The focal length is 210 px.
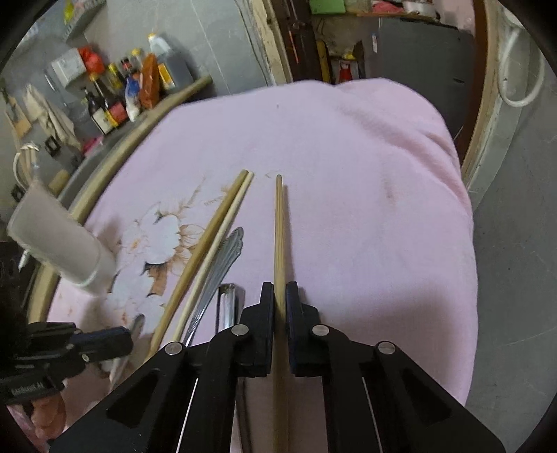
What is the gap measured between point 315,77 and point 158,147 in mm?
1151

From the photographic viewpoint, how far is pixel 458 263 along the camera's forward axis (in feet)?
0.323

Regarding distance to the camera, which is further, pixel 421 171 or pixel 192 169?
pixel 192 169

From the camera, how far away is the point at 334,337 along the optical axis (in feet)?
0.239

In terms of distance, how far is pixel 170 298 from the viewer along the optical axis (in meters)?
0.144

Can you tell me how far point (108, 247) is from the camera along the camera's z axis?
200mm

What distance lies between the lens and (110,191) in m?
0.276

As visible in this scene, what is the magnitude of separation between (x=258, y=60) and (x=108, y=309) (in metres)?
0.698

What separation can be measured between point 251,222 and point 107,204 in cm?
26.6

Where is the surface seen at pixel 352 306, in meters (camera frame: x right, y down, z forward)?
(0.042, 0.041, 0.109)

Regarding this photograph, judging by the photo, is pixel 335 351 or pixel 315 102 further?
pixel 315 102

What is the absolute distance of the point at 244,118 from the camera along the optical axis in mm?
251

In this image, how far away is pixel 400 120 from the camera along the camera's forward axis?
164 millimetres

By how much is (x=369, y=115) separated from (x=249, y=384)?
24.7 centimetres

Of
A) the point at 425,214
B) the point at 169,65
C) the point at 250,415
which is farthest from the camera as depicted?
the point at 169,65

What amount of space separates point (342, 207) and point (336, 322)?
0.078m

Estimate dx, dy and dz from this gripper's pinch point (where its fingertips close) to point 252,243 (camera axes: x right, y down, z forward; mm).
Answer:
(-18, -29, 23)

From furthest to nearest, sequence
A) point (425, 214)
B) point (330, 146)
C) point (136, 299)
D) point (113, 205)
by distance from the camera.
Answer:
point (113, 205), point (330, 146), point (136, 299), point (425, 214)

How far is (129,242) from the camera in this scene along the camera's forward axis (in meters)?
0.190

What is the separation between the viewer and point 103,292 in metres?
0.164

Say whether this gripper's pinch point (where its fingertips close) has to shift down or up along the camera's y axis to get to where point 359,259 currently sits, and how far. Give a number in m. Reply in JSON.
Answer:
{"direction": "up", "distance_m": 0.020}

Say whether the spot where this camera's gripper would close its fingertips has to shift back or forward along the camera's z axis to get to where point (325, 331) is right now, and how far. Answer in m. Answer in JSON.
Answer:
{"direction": "back", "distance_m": 0.052}

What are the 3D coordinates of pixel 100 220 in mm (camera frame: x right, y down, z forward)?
(-263, -18, 240)

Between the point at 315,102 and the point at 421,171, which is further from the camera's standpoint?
the point at 315,102

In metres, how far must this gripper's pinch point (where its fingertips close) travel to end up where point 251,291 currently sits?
0.017

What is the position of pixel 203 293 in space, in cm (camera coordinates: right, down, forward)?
(-5.2, 4.3, 14.1)

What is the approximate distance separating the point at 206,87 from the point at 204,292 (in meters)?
0.723
